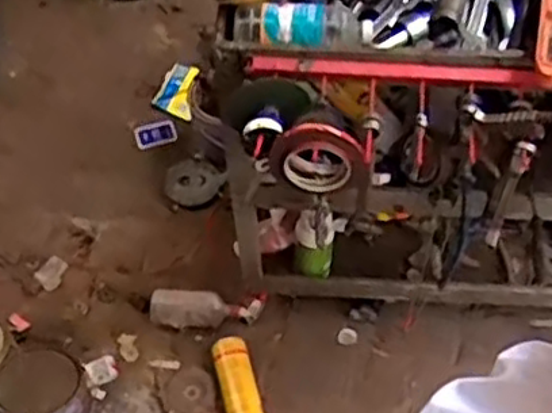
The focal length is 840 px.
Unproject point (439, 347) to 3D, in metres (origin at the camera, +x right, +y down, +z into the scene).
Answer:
(0.316, 0.273, 1.611)

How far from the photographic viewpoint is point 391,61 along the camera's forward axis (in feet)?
3.341

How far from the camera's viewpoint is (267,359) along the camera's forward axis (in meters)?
1.566

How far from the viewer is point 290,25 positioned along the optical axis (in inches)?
40.24

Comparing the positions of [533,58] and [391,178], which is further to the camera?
[391,178]

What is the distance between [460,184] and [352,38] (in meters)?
0.284

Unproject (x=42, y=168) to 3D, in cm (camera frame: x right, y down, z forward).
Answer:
(-50.8, -8.1, 184.6)

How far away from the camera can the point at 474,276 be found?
1.593m

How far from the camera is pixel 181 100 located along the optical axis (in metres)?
1.874

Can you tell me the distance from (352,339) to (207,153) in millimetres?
495

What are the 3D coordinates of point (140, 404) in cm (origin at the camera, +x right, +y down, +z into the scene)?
(-25.3, 36.8, 154.6)

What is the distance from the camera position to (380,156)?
1310mm

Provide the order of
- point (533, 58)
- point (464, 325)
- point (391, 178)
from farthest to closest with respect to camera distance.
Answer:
point (464, 325) → point (391, 178) → point (533, 58)

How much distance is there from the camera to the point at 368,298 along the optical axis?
1.557 metres

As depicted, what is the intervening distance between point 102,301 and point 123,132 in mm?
410

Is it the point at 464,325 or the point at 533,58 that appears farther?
the point at 464,325

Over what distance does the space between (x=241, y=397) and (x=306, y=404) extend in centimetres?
12.1

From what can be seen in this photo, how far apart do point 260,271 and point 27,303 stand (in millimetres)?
485

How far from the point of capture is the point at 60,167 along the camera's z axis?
183.9cm

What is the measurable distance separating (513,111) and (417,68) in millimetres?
126

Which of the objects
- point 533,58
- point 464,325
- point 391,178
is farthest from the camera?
point 464,325

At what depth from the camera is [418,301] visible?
156.3 cm
